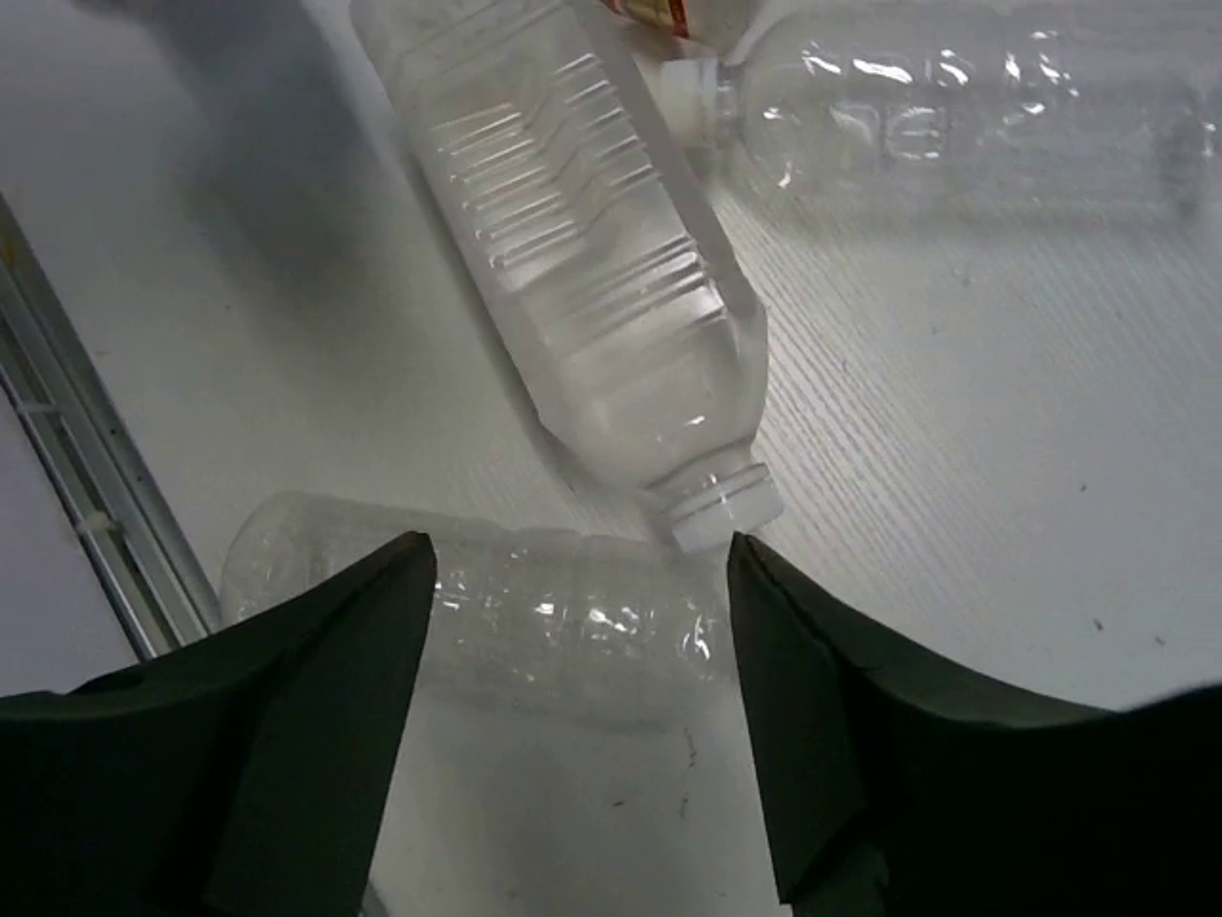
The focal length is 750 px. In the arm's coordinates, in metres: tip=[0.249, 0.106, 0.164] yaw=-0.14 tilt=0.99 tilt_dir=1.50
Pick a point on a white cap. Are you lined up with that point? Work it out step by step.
White cap: pixel (745, 501)
Where the gripper would land if it went straight down: (635, 550)
Gap right in the picture ≈ 0.041 m
Gap up in the picture ≈ 0.017 m
Picture right, in the arm's axes = (cos(yaw), sin(yaw)) = (cos(-0.14), sin(-0.14)) = (0.990, -0.140)
Picture up, in the arm's axes = (-sin(yaw), cos(yaw)) = (0.140, 0.990)
Move = gap right * picture right + gap up * picture up = 0.041 * (0.990, -0.140) + 0.017 * (0.140, 0.990) = (0.043, 0.011) m
Target = tip + move = (0.249, 0.106) + (0.043, 0.011) = (0.292, 0.117) m
Distance to move = sqrt(0.043^2 + 0.011^2) = 0.044 m
Lined up (within 0.02 m)? 0.044 >= 0.02, so no
